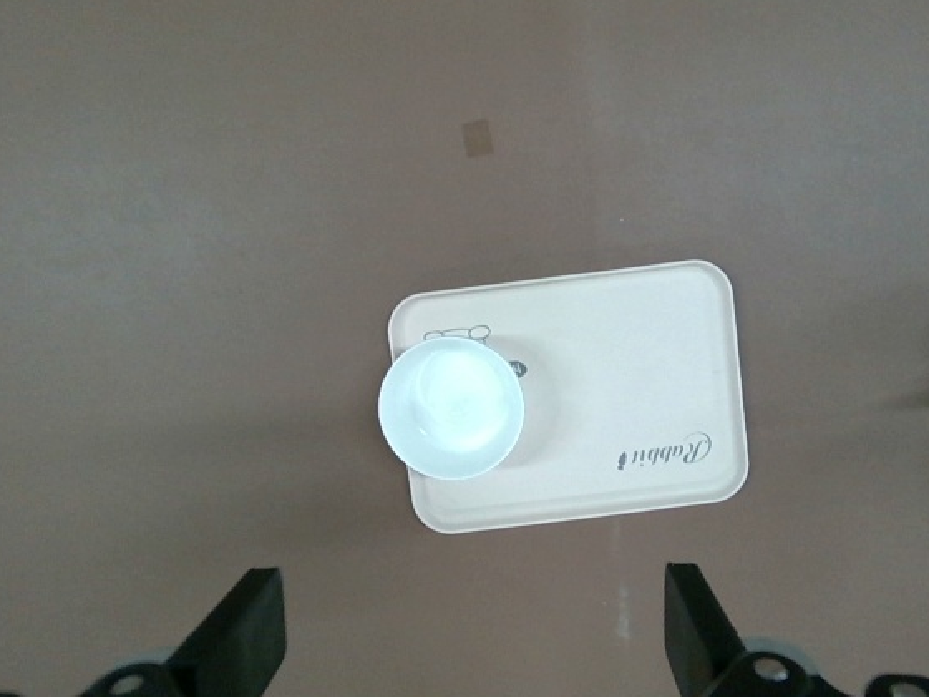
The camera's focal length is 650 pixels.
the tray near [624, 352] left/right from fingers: right 10.5 cm
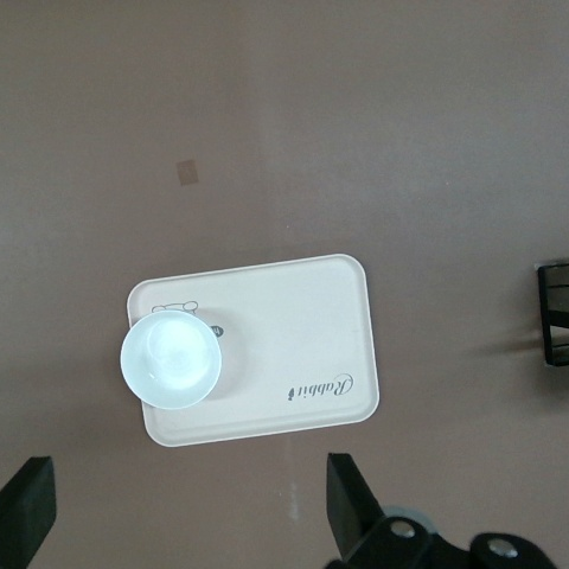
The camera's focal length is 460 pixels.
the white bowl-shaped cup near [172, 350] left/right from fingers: left 5.3 cm
